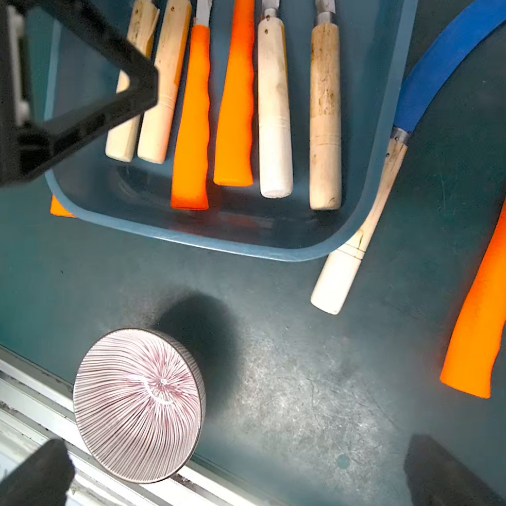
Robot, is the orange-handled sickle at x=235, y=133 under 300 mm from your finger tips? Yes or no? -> Yes
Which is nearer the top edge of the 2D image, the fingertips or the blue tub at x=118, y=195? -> The blue tub at x=118, y=195
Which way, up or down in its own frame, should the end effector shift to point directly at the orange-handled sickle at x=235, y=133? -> Up
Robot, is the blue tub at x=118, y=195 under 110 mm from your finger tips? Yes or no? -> No
